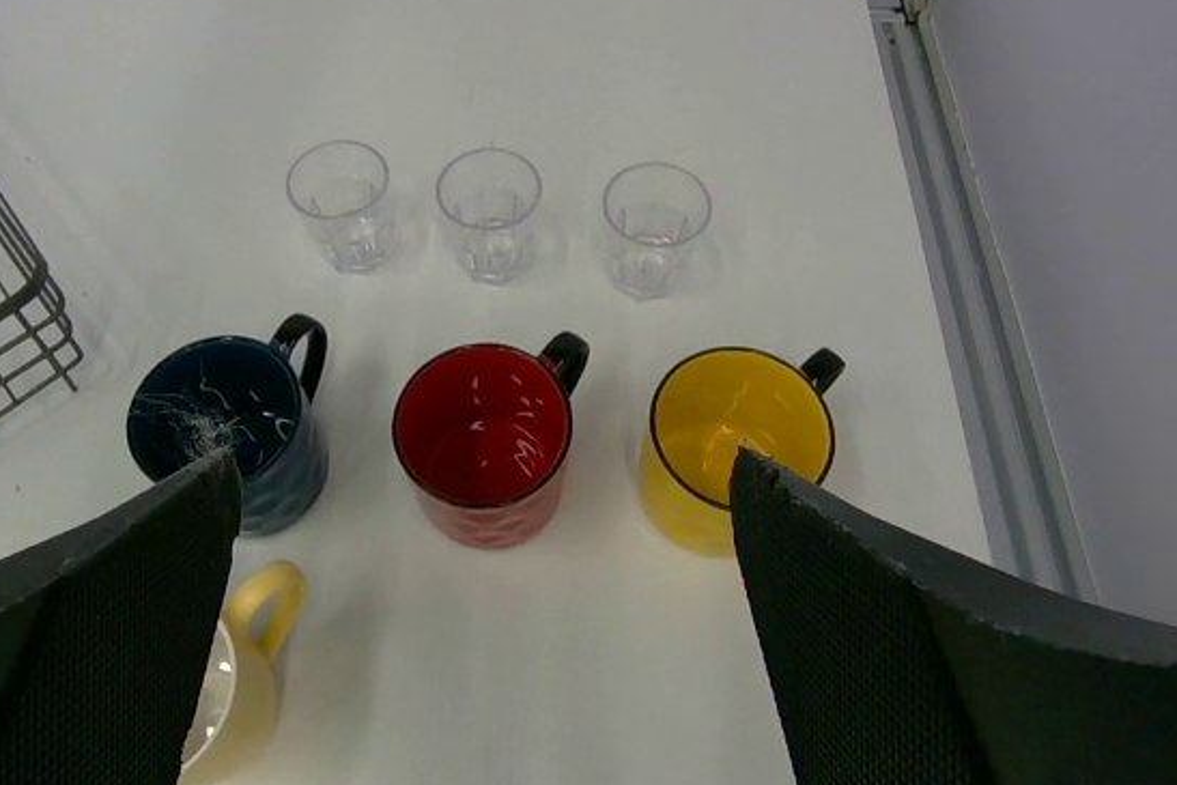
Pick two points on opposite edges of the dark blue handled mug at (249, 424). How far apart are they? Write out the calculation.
True size ≈ 9.5 cm
Edges: (128, 424), (317, 424)
Apparent size = 317 - 128 = 189 px
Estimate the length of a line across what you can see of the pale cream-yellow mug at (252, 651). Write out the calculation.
True size ≈ 9.4 cm
Edges: (216, 782), (277, 562)
Apparent size = √((277 - 216)² + (782 - 562)²) = 228 px
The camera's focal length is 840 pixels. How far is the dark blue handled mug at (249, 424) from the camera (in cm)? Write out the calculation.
Distance = focal length × true size / apparent size = 840 × 9.5 / 189 = 42.2 cm
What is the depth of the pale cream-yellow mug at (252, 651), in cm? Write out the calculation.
Distance = focal length × true size / apparent size = 840 × 9.4 / 228 = 34.6 cm
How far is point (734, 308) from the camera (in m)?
0.540
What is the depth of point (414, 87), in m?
0.649
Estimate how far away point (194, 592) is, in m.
0.126
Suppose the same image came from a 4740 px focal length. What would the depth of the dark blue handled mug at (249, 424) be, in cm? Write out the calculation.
Distance = focal length × true size / apparent size = 4740 × 9.5 / 189 = 238.3 cm
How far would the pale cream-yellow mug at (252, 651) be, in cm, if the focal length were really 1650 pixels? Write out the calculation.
Distance = focal length × true size / apparent size = 1650 × 9.4 / 228 = 68.0 cm
